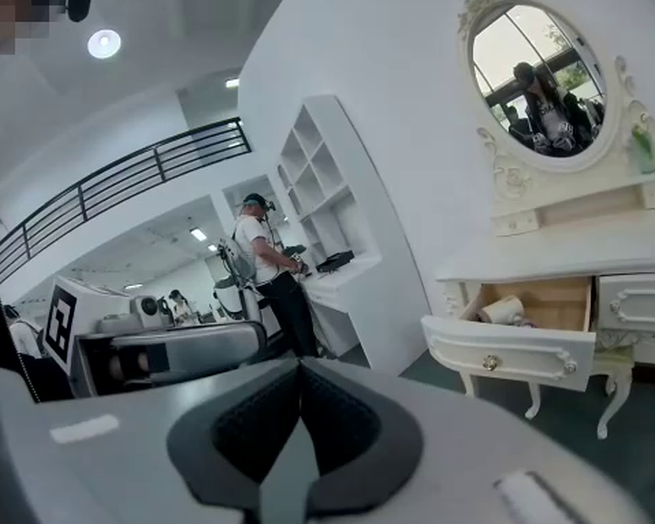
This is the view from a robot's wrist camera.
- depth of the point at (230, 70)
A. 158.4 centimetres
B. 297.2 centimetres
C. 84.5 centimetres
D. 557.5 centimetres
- B
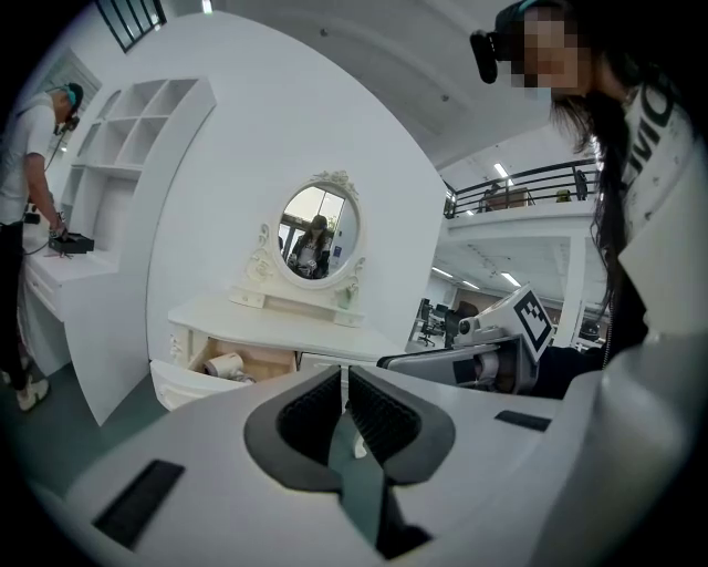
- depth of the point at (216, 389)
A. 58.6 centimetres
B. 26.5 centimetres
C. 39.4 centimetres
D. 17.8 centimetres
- B
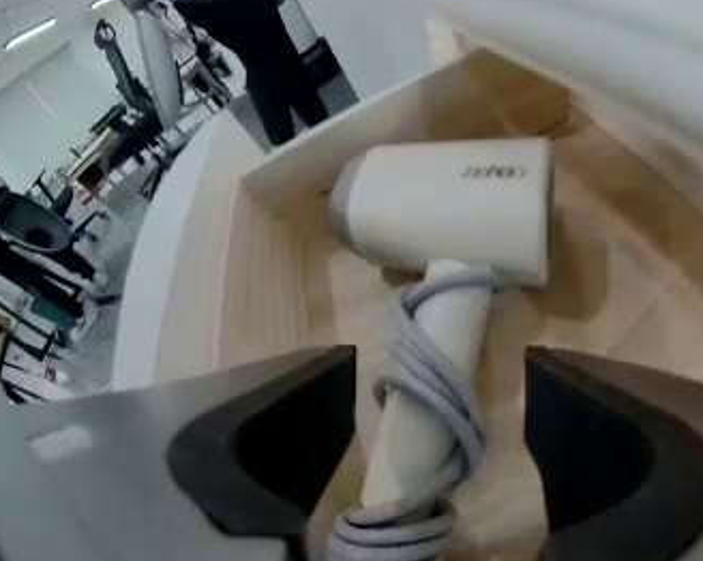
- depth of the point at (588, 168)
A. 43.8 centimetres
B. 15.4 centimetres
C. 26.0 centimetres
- B
